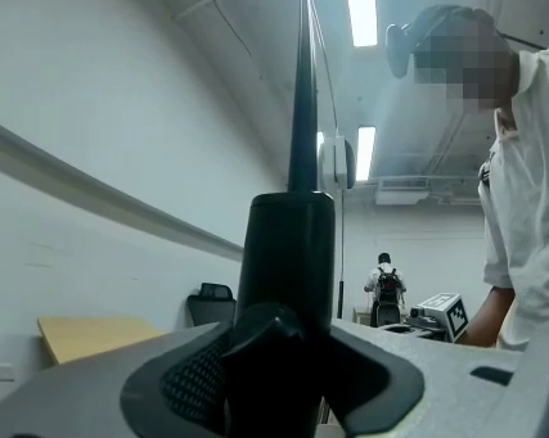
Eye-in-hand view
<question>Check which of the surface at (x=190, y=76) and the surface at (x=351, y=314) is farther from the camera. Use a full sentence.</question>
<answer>Comparing the surface at (x=190, y=76) with the surface at (x=351, y=314), the object at greater depth is the surface at (x=351, y=314).</answer>
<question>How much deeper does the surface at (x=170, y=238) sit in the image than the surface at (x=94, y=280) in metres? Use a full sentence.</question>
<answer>The depth gap between the surface at (x=94, y=280) and the farther surface at (x=170, y=238) is 0.59 metres.</answer>
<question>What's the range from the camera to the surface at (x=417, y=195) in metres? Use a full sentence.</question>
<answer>The surface at (x=417, y=195) has a depth from the camera of 3.46 metres.</answer>
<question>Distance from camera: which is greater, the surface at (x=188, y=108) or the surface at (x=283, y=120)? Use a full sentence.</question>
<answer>Between the surface at (x=188, y=108) and the surface at (x=283, y=120), the object deeper in the scene is the surface at (x=283, y=120).</answer>
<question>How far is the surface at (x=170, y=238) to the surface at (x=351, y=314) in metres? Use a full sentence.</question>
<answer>As the crow flies, the surface at (x=170, y=238) to the surface at (x=351, y=314) is 3.70 metres.</answer>
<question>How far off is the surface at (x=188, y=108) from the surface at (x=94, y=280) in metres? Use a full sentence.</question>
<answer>The distance separating the surface at (x=94, y=280) and the surface at (x=188, y=108) is roughly 1.54 metres.</answer>
